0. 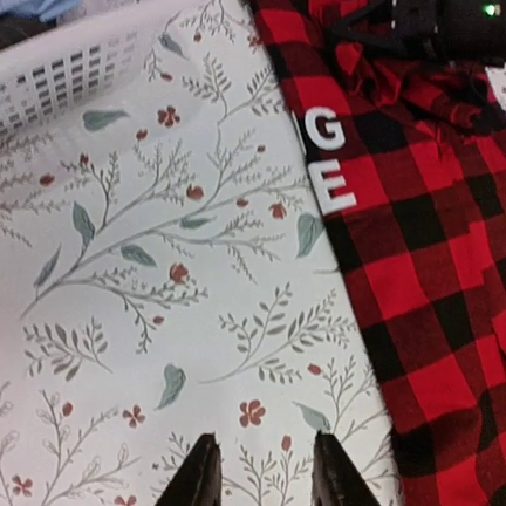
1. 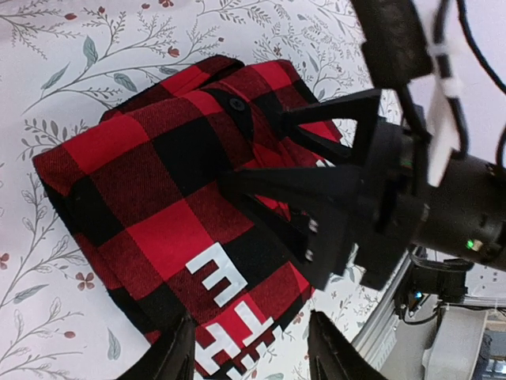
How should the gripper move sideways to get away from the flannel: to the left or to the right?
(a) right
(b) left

a

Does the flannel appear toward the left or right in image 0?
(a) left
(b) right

b

